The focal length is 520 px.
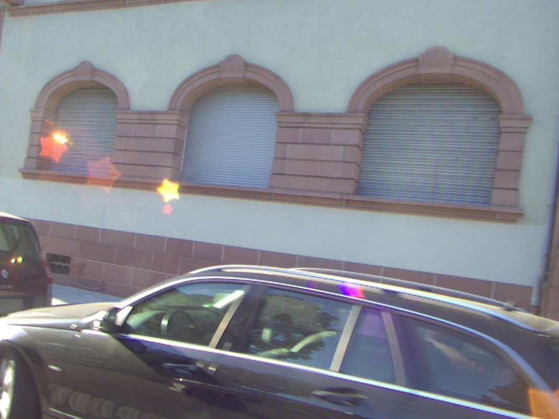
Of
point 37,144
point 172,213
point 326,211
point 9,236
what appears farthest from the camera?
point 37,144

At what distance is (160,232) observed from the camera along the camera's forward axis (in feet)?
36.6

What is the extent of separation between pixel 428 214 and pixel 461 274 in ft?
3.67

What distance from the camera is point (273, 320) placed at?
9.90 ft

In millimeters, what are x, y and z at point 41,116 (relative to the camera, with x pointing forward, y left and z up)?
(12709, 5993, 2254)

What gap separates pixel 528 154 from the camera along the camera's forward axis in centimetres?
888

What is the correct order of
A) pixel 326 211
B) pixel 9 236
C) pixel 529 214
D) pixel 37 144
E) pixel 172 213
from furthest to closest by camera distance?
pixel 37 144 > pixel 172 213 > pixel 326 211 > pixel 529 214 > pixel 9 236

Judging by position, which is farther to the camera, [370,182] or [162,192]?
[162,192]

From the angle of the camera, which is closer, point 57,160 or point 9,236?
point 9,236

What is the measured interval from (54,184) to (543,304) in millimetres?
10603

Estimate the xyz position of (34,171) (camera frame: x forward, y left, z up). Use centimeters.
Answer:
(1250, 612, 93)

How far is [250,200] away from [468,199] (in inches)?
159

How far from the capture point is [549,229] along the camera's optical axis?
8.50m

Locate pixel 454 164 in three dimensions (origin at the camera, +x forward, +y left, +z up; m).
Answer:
(9.59, -3.08, 0.76)

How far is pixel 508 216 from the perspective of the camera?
8.77 metres

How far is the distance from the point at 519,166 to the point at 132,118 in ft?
26.0

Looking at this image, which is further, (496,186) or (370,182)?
(370,182)

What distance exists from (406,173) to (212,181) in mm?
4037

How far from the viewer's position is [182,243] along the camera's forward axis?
10851mm

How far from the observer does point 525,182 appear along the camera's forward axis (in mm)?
8805

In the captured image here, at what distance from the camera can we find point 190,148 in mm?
11566

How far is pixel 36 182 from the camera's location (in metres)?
12.6

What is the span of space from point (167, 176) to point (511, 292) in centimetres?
698
